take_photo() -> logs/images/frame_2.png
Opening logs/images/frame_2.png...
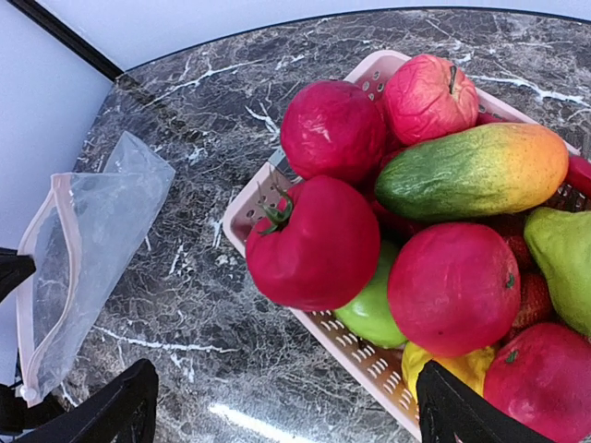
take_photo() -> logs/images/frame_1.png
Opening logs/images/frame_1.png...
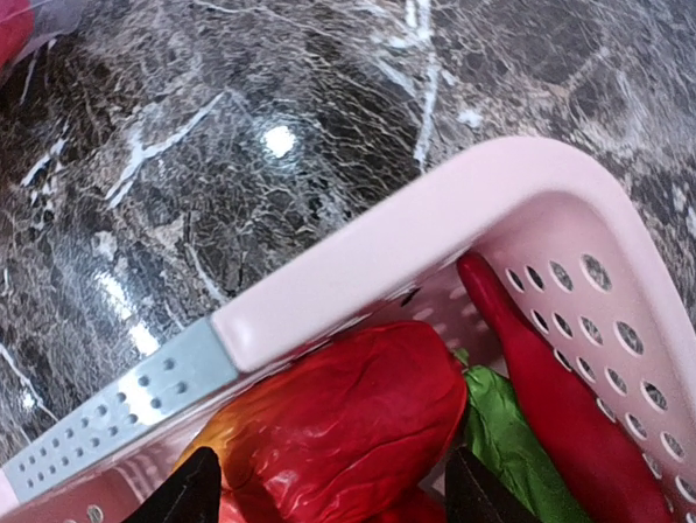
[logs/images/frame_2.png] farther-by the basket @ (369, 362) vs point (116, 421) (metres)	0.129
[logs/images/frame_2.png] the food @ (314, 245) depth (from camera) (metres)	0.151
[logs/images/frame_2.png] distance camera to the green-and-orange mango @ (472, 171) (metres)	0.140
